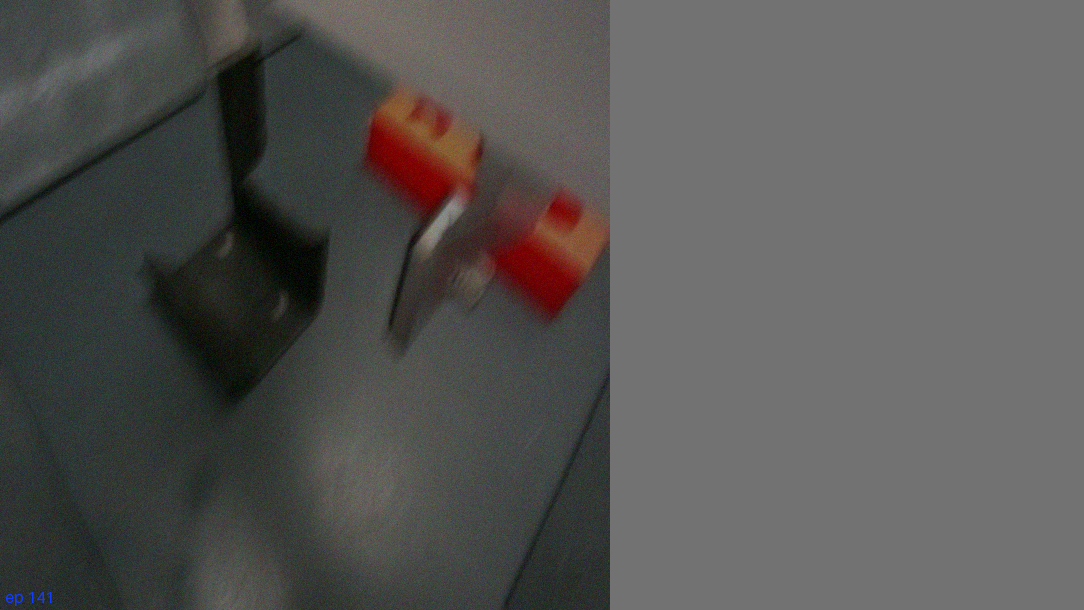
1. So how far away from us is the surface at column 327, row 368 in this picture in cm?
31.8 cm
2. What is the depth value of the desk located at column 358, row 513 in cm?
26.8 cm
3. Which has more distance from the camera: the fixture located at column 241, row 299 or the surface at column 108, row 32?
the surface at column 108, row 32
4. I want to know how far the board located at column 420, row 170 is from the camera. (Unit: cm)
38.0 cm
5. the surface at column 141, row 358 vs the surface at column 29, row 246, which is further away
the surface at column 29, row 246
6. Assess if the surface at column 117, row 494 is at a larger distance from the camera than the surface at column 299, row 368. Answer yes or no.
no
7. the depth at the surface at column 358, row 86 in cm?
50.1 cm
